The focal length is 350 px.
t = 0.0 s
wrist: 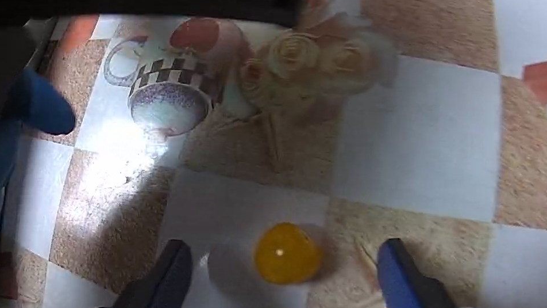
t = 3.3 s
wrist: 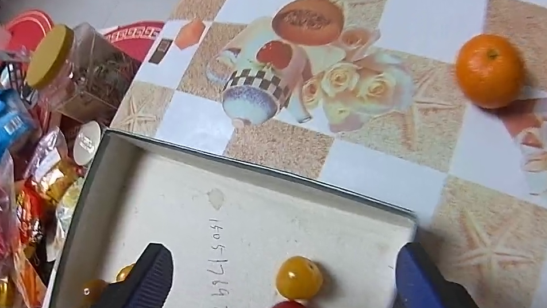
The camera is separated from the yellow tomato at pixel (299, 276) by 16.0 centimetres.
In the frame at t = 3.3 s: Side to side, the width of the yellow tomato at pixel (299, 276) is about 2.3 centimetres.
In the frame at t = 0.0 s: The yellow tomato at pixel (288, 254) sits 11.4 centimetres from the camera.
